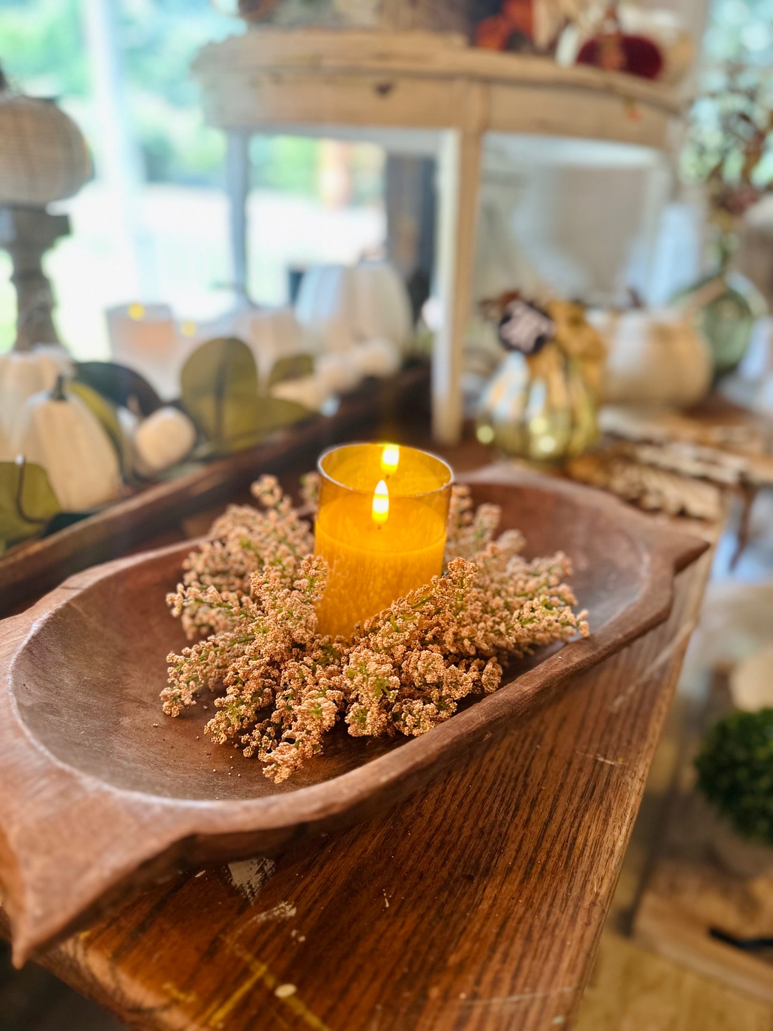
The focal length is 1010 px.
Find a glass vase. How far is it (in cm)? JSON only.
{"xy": [725, 310], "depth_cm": 141.1}
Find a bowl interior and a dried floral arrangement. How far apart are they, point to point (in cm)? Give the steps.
Bowl interior: pixel (135, 638), depth ~ 61.8 cm
Dried floral arrangement: pixel (380, 651), depth ~ 56.3 cm
Gap in the image plane ~ 15.0 cm
Depth gap = 61.8 - 56.3 = 5.5 cm
Distance = sqrt(gap in the image plane**2 + depth gap**2) = sqrt(15.0**2 + 5.5**2) = 16.0 cm
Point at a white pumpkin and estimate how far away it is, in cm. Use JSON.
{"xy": [68, 449], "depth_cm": 74.4}
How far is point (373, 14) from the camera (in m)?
0.942
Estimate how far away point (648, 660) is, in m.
0.718
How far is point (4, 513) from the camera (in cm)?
69.7
